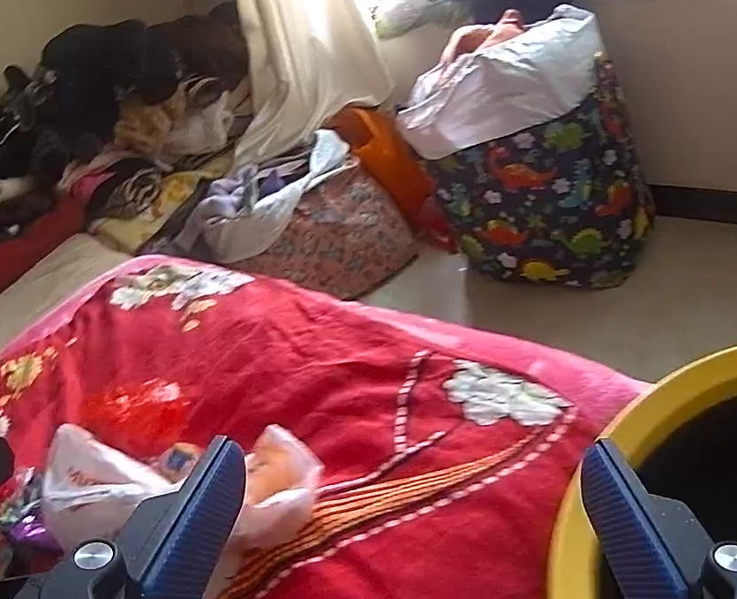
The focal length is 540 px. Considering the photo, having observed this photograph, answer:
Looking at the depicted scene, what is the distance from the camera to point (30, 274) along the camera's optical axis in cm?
132.3

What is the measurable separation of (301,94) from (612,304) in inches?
46.05

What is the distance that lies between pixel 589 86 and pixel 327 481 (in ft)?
3.350

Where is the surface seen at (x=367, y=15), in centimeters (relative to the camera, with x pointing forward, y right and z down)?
(158.9, -1.8, -92.0)

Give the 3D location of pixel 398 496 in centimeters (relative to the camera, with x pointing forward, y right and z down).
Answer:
(28.0, 1.5, 10.7)

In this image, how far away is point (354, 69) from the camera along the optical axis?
1691 millimetres

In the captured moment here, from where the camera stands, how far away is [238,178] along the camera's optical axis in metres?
1.552

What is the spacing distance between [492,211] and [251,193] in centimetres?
64.9

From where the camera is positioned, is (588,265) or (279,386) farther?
(588,265)

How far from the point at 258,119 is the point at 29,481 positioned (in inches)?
63.30

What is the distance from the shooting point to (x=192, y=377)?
454 millimetres

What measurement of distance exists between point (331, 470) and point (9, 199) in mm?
1667

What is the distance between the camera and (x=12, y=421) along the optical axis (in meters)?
0.520

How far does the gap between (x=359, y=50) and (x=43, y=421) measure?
152.1 centimetres

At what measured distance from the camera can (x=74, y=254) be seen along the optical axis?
1.303 meters

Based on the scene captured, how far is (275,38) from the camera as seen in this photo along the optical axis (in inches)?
63.87

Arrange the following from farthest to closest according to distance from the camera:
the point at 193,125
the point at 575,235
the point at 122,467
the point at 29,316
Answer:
the point at 193,125
the point at 575,235
the point at 29,316
the point at 122,467

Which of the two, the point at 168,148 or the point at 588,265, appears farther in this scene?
the point at 168,148

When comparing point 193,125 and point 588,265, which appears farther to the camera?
point 193,125

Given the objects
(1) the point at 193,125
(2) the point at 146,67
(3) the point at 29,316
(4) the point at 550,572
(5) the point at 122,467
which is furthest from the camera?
(1) the point at 193,125

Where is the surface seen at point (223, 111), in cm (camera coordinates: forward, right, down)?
(170.7, -49.5, -62.9)

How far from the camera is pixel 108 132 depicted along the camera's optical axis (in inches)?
62.02

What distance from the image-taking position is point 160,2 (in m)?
2.249
